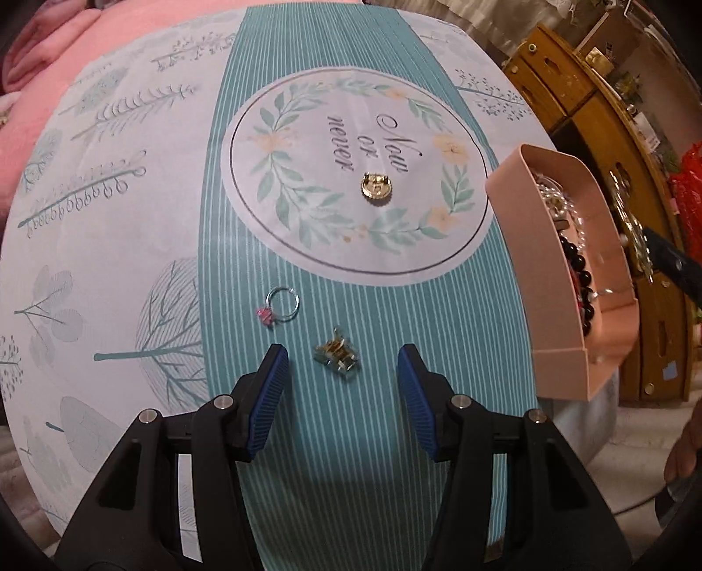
farthest of the small gold clasp seen at [337, 355] and the round gold brooch seen at [376, 188]: round gold brooch
distance from camera to the pink stone seen at [281, 305] (inches): 5.5
range to the tablecloth seen at [132, 220] (inches): 5.3
3D dist the tablecloth seen at [132, 220] to the small gold clasp seen at [337, 355] (inches): 6.2
pixel [265, 367] depth from viewpoint (inches): 4.0
which nearer pixel [389, 193] vs pixel [384, 460]: pixel [384, 460]
